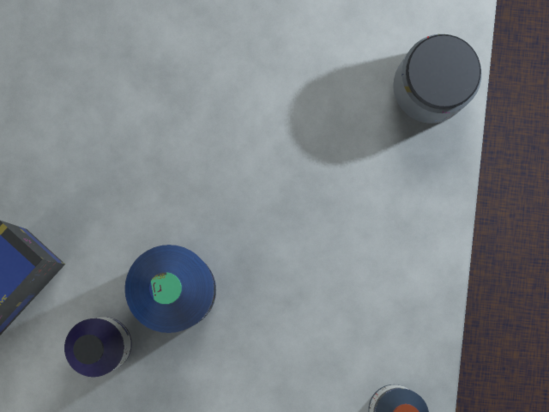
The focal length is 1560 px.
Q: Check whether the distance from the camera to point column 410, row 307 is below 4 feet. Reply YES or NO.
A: NO.
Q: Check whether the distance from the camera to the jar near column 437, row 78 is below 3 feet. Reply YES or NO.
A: NO.
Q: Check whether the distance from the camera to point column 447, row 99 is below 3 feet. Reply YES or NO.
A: NO.
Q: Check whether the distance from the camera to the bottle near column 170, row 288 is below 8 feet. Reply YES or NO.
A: YES.
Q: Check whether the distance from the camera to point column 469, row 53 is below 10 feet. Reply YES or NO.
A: YES.
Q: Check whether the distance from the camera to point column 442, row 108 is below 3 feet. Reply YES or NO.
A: NO.
